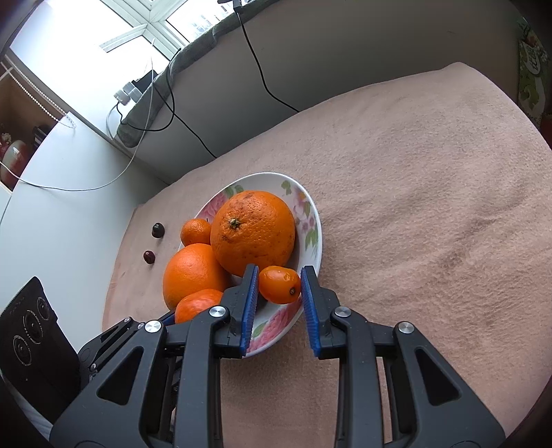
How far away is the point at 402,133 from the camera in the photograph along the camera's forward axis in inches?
6.90

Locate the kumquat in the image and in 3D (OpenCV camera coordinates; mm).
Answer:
(278, 284), at (1, 38, 118)

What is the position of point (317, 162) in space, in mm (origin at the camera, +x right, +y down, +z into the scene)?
(43, -60, 222)

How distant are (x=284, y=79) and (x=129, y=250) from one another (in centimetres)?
52.6

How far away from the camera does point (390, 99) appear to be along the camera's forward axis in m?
0.202

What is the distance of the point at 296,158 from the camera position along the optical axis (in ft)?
0.801

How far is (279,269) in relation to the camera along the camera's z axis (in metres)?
0.126

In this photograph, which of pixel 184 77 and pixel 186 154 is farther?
pixel 186 154

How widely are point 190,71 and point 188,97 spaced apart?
6.3 centimetres

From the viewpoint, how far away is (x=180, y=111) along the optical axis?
16.31 inches

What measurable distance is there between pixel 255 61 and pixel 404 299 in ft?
1.388

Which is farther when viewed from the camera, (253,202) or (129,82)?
(129,82)

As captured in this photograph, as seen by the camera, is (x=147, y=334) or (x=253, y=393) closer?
(x=147, y=334)

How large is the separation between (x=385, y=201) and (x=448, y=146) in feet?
0.287

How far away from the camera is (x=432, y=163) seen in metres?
0.144

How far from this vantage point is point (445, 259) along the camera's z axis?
109 mm

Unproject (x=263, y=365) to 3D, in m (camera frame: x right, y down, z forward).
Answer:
(-0.011, 0.121, 0.144)

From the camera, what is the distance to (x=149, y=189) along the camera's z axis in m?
0.607
